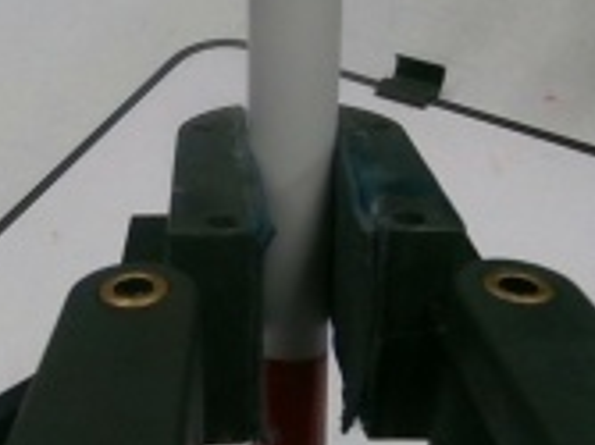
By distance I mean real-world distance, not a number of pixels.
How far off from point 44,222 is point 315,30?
13.5 centimetres

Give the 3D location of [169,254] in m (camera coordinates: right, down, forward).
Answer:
(-0.013, 0.003, 0.078)

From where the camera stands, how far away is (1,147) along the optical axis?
0.749 feet

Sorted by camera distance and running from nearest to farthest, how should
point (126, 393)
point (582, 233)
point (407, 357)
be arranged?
point (126, 393), point (407, 357), point (582, 233)

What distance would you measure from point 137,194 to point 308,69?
12.8cm

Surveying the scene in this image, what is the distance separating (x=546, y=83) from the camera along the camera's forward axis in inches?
9.85

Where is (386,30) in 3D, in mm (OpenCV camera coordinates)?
(30, -67, 271)

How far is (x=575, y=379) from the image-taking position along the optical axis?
63mm

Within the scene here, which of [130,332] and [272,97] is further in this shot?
[272,97]

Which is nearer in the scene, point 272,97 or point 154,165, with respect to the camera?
point 272,97

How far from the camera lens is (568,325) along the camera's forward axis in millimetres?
70

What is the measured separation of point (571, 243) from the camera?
0.654 feet

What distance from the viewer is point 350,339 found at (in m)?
0.089

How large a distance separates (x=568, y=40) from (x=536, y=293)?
0.698ft

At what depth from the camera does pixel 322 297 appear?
10.1 centimetres

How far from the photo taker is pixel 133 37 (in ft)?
0.881

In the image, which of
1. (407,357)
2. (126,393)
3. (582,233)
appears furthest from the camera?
(582,233)

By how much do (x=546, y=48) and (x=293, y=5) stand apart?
198mm

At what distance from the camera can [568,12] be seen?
27.7cm

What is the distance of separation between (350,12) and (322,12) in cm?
19.8

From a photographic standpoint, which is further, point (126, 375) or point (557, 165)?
point (557, 165)

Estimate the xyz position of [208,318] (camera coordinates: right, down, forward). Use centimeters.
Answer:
(-0.9, 1.0, 7.9)

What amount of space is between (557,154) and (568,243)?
0.109 feet
